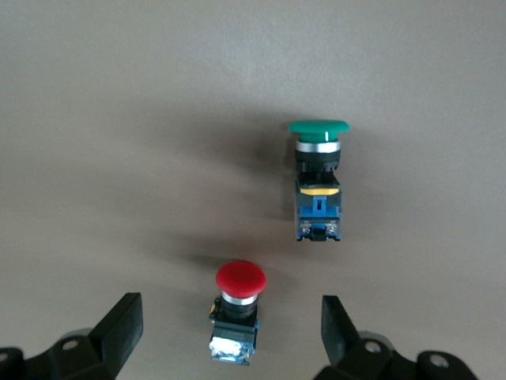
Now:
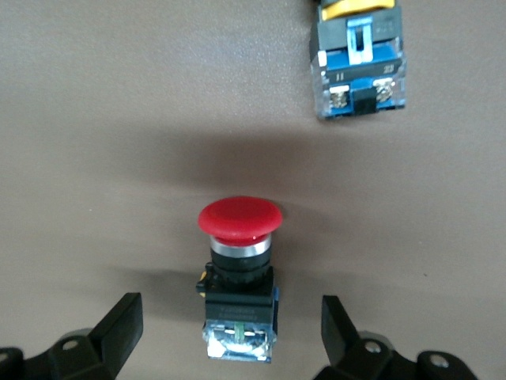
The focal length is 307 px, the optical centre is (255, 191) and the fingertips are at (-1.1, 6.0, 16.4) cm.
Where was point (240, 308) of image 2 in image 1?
[235, 332]
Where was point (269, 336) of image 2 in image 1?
[250, 350]
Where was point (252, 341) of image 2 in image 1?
[240, 352]
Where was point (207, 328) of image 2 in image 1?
[213, 342]
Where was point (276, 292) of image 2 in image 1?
[257, 323]
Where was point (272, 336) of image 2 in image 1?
[252, 350]
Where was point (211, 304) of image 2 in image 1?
[217, 328]
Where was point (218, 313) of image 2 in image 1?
[221, 333]
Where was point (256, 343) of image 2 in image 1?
[242, 353]
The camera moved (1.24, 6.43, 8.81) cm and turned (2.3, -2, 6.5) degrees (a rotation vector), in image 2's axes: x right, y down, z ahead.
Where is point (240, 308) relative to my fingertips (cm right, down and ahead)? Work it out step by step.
In image 1: (235, 332)
Lens distortion: small
With the camera's turn undone = (235, 332) rotated by (-2.3, 2, -6.5) degrees = (263, 348)
Disparity in y = 348 − 308 = 40 px
Pixels from centre = 348 − 191 = 157 px
Depth = (focal length × move down − pixels from centre × move ahead) ÷ disparity = (307 × 6.43 − 157 × 8.81) ÷ 40 = (1974.01 − 1383.17) ÷ 40 = 590.84 ÷ 40 = 14.8 cm
Right of the camera = (x − centre x) × depth ÷ focal length = (240 − 255) × 14.8 ÷ 307 = -0.7 cm
Down from the camera = (y − centre y) × depth ÷ focal length = (308 − 191) × 14.8 ÷ 307 = 5.6 cm
From the fingertips = (right, down, depth) − fingertips = (-0.7, 5.6, 14.8) − (-1.1, 6.0, 16.4) = (0.4, -0.4, -1.6) cm
If I closed now, would that point be between the fingertips? yes
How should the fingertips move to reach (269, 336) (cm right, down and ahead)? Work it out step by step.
In image 1: (250, 350)
Lens distortion: small
With the camera's turn undone = (250, 350) rotated by (-2.3, 2, -6.5) degrees = (280, 365)
Disparity in y = 365 − 336 = 29 px
Pixels from centre = 365 − 191 = 174 px
Depth = (focal length × move down − pixels from centre × move ahead) ÷ disparity = (307 × 6.43 − 174 × 8.81) ÷ 29 = (1974.01 − 1532.94) ÷ 29 = 441.07 ÷ 29 = 15.2 cm
Right of the camera = (x − centre x) × depth ÷ focal length = (269 − 255) × 15.2 ÷ 307 = 0.7 cm
Down from the camera = (y − centre y) × depth ÷ focal length = (336 − 191) × 15.2 ÷ 307 = 7.2 cm
From the fingertips = (right, down, depth) − fingertips = (0.7, 7.2, 15.2) − (-1.1, 6.0, 16.4) = (1.8, 1.2, -1.2) cm
If I closed now, would that point be between the fingertips? maybe
